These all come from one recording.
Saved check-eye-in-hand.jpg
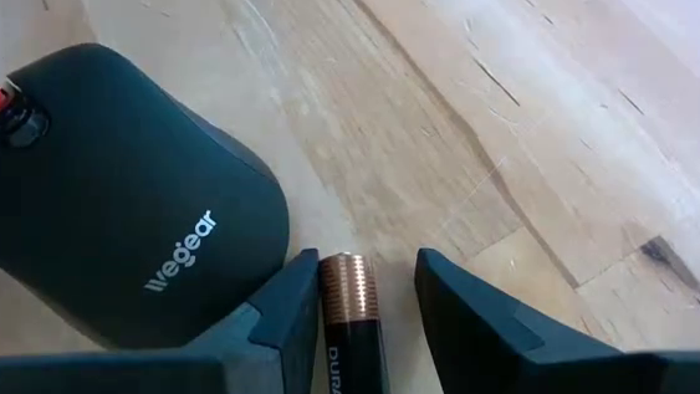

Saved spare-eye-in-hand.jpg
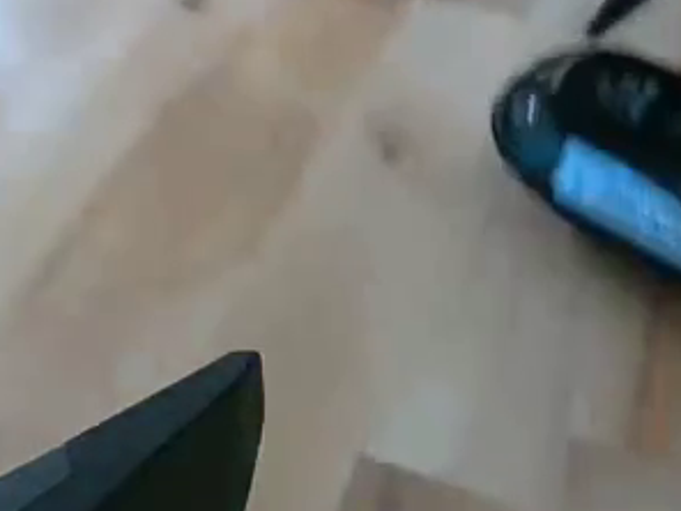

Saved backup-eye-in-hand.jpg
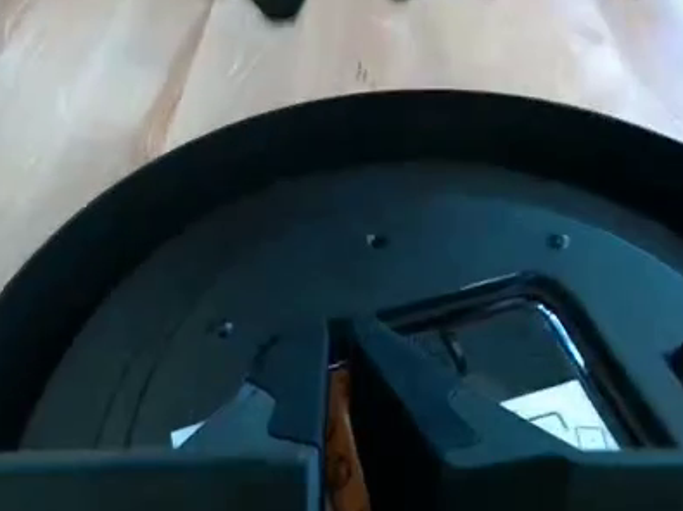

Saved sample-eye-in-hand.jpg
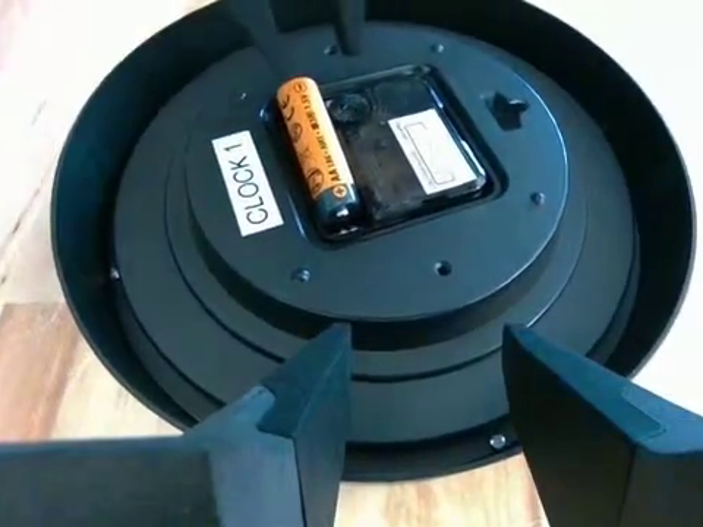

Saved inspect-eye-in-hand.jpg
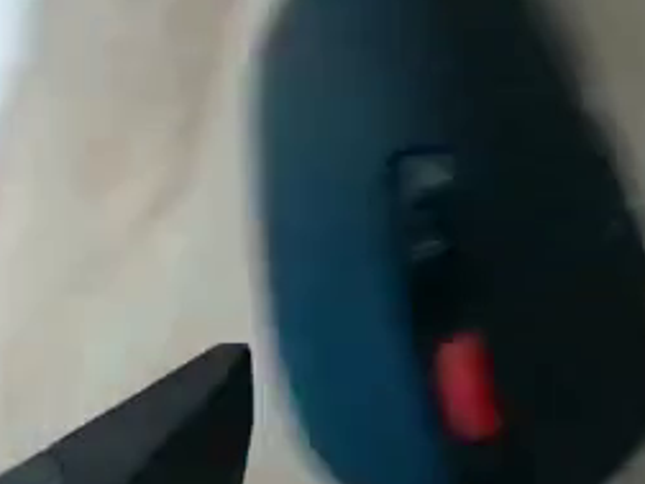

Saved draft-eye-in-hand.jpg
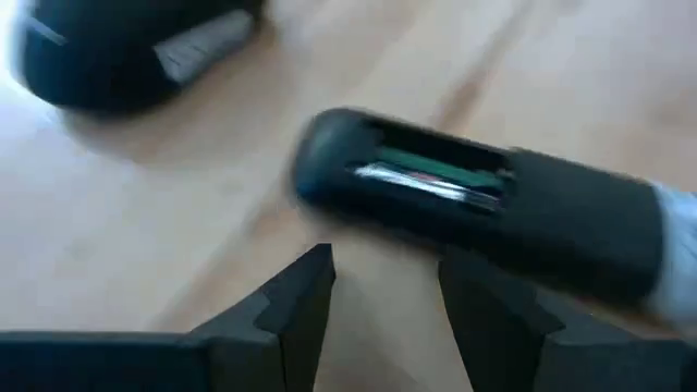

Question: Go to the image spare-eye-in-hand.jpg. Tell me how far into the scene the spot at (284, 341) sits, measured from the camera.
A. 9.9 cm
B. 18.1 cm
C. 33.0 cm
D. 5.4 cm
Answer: B.

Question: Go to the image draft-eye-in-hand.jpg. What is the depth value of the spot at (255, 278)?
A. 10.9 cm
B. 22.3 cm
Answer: A.

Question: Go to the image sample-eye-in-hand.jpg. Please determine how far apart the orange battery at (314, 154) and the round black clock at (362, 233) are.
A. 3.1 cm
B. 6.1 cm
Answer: A.

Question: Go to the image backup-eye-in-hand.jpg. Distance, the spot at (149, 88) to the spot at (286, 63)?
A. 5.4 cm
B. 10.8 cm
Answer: A.

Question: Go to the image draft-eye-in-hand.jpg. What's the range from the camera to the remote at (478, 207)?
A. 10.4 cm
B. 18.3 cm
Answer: A.

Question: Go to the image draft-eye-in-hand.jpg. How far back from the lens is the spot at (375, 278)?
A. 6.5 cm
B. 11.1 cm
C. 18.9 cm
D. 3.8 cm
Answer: B.

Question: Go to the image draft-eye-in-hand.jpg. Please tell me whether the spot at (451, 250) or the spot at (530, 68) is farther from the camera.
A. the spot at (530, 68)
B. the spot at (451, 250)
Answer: A.

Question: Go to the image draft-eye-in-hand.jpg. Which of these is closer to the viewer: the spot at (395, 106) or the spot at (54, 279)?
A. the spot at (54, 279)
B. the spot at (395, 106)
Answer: A.

